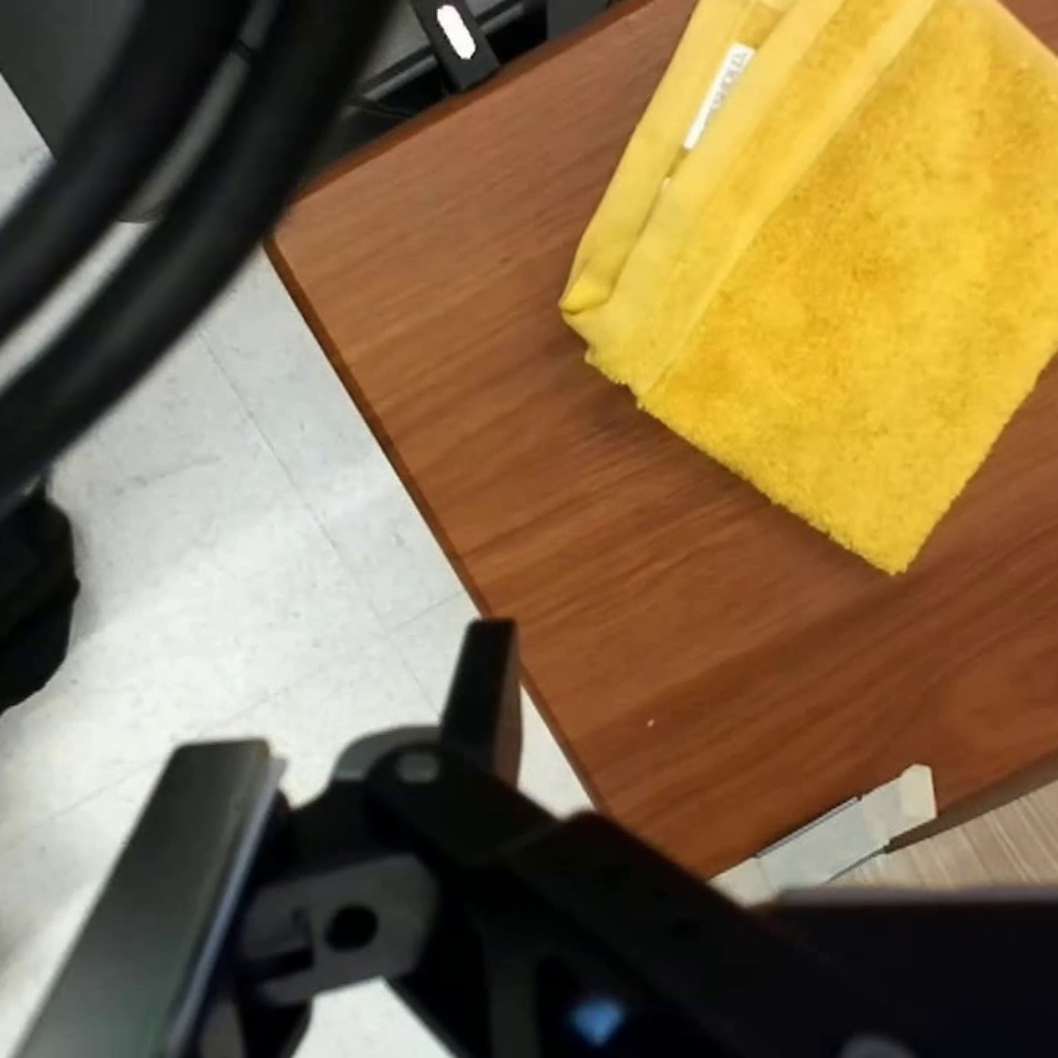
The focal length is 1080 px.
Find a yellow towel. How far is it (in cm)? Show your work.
Pixel: (841, 274)
Edge pixels: (657, 90), (1043, 365)
Apparent size = sqrt((1043 - 657)^2 + (365 - 90)^2) = 474 px
True size: about 17.4 cm
Distance from the camera = focal length * true size / apparent size = 1080 * 17.4 / 474 = 39.6 cm
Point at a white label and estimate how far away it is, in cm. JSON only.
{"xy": [736, 60], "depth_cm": 37.0}
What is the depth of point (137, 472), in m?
1.15
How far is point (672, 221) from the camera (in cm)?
37.2
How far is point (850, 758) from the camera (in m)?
0.46
